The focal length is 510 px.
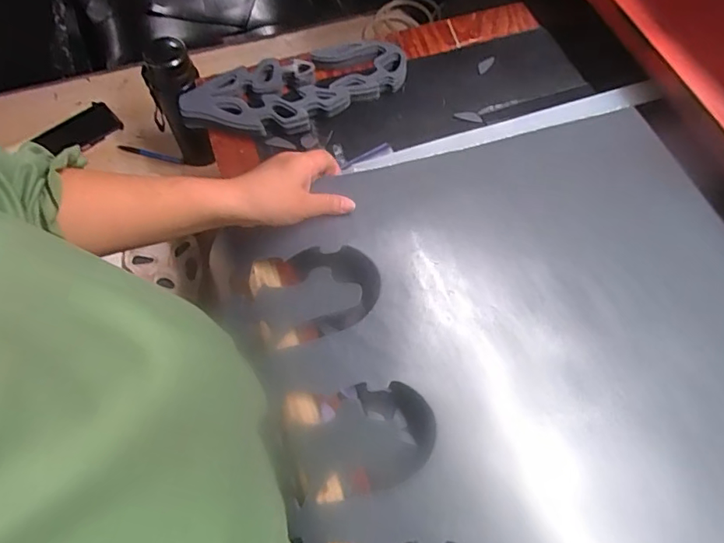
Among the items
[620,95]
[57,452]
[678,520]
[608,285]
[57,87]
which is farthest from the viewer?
[57,87]

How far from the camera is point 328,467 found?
16.84 inches

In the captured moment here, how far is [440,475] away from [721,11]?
0.709m

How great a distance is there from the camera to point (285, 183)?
18.81 inches

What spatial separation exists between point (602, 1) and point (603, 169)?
210mm

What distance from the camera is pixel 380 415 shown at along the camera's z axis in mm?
438

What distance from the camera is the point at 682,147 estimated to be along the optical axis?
554 mm

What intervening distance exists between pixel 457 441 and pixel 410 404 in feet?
0.160

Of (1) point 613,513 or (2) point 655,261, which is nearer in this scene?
(1) point 613,513

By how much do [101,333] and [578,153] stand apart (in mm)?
511

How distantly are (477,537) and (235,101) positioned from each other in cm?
53.3

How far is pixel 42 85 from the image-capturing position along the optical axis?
0.995m

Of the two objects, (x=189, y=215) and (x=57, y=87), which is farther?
(x=57, y=87)

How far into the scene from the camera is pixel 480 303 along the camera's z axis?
47.9cm

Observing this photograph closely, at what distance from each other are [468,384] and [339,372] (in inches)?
4.51

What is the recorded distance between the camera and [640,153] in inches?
22.21

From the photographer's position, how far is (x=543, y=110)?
59.1cm

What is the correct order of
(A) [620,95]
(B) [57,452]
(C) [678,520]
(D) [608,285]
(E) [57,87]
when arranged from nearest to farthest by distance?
1. (B) [57,452]
2. (C) [678,520]
3. (D) [608,285]
4. (A) [620,95]
5. (E) [57,87]

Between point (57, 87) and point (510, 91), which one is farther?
point (57, 87)

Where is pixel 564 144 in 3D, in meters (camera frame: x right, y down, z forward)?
(0.229, -0.144, 0.572)

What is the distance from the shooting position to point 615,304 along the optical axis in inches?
19.04

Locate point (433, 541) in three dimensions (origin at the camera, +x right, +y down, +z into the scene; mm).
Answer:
(55, 208, 389)

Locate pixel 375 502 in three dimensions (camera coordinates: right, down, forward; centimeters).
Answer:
(1.1, 18.7, 40.9)
